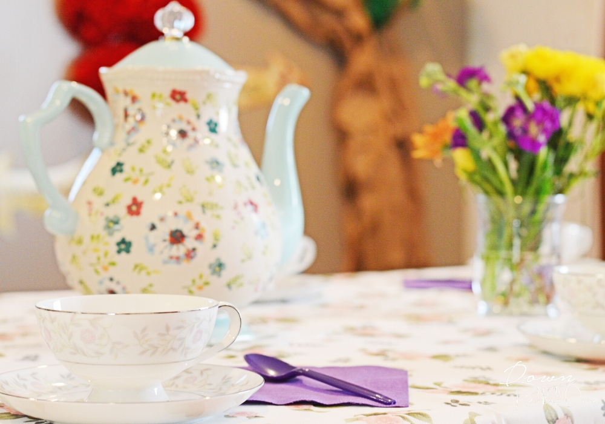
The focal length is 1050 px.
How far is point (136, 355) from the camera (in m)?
0.547
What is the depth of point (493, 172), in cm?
99.0
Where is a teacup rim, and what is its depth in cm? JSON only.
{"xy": [124, 313], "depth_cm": 54.0}
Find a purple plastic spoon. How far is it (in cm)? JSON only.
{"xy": [290, 372], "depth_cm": 63.9}
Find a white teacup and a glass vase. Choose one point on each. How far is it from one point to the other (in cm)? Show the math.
White teacup: at (132, 340), depth ~ 54.4 cm
Glass vase: at (517, 252), depth ~ 98.0 cm
Gap in the image plane ~ 29.1 cm
Depth gap = 98.0 - 54.4 = 43.6 cm
Total distance = sqrt(gap in the image plane**2 + depth gap**2) = sqrt(29.1**2 + 43.6**2) = 52.4 cm
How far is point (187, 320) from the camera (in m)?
0.557
